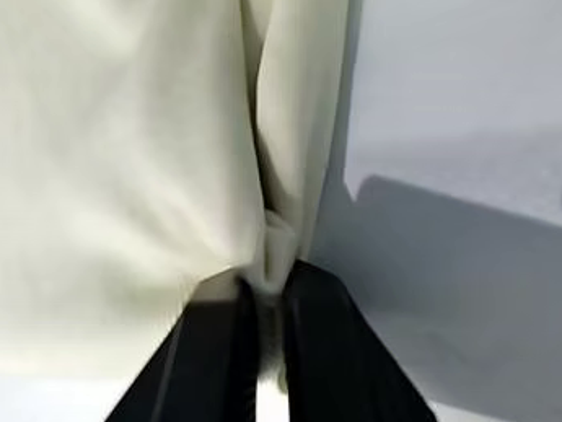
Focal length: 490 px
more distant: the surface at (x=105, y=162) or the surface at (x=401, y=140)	surface at (x=105, y=162)
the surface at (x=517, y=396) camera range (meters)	0.076
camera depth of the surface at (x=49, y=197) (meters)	0.131
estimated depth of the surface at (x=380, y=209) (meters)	0.090
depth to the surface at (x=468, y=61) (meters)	0.085
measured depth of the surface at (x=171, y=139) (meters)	0.096
